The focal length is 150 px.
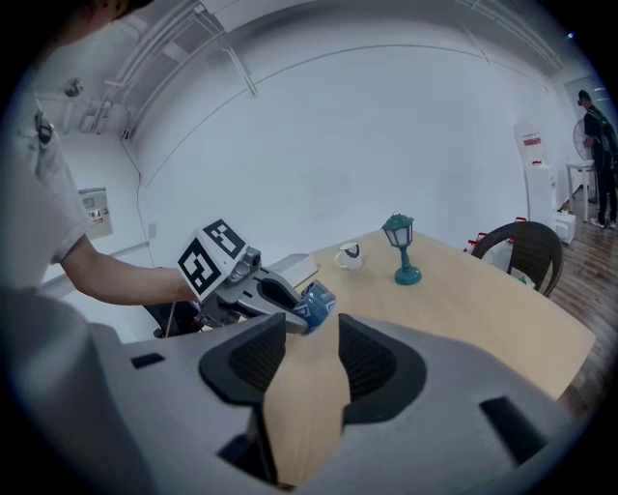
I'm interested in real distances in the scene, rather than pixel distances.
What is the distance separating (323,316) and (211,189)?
129.2cm

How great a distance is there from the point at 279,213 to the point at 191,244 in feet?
2.896

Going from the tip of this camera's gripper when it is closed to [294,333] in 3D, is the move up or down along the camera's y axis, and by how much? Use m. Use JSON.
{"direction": "down", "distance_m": 0.070}

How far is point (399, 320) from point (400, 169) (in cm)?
93.2

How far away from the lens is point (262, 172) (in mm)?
933

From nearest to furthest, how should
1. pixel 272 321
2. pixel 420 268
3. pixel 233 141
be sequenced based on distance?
pixel 272 321, pixel 420 268, pixel 233 141

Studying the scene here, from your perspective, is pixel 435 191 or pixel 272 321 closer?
pixel 272 321

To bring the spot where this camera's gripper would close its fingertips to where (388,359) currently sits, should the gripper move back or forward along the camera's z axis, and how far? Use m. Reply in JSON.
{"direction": "back", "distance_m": 0.052}

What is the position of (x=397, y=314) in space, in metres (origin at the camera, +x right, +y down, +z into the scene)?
(0.192, 0.153, 0.274)

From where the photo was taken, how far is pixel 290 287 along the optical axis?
23.8cm

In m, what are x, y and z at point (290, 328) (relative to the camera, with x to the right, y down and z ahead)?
(-0.026, 0.112, 0.179)

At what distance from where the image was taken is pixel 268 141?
87.1cm

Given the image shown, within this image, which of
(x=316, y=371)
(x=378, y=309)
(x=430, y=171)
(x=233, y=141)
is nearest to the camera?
(x=316, y=371)

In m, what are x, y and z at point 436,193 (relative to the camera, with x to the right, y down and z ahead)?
(0.876, -0.352, 0.787)

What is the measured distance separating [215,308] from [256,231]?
95.1 cm

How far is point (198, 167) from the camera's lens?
3.268 feet

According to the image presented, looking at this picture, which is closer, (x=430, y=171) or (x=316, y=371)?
(x=316, y=371)

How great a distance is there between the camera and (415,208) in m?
0.841

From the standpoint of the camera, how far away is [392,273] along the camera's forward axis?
42.7cm

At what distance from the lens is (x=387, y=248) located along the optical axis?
599 mm

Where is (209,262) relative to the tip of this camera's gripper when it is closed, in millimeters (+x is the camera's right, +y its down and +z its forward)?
(-102, -34, 32)

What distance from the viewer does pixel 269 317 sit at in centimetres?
10.0

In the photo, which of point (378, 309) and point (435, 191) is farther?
point (435, 191)

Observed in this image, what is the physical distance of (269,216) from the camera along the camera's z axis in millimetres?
1004

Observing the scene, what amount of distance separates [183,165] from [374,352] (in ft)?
5.711

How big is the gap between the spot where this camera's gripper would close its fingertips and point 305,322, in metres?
0.100

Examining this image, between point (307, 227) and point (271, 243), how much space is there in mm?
293
